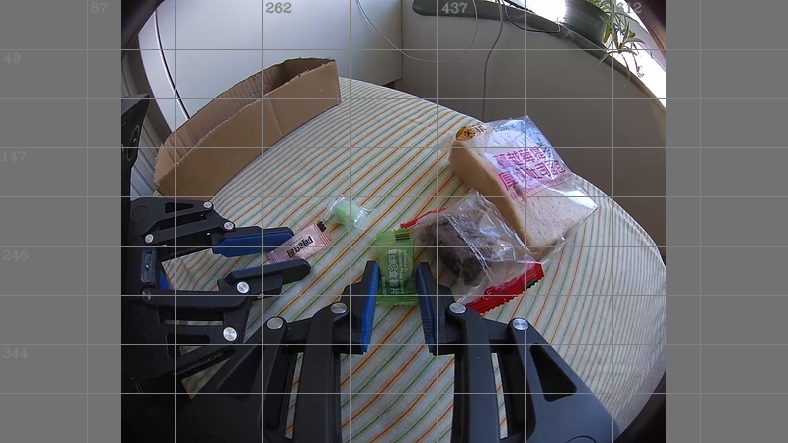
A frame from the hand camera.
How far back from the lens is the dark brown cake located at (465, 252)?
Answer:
105 mm.
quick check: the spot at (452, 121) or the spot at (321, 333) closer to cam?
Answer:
The spot at (321, 333).
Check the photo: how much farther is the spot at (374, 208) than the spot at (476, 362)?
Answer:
105 mm.
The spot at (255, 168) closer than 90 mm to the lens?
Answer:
No.
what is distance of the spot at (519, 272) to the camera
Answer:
94 mm.
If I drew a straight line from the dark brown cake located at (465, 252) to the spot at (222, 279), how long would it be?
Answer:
133 mm.
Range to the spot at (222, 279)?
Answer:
82 mm.
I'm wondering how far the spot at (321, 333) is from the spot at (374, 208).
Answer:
104 mm.
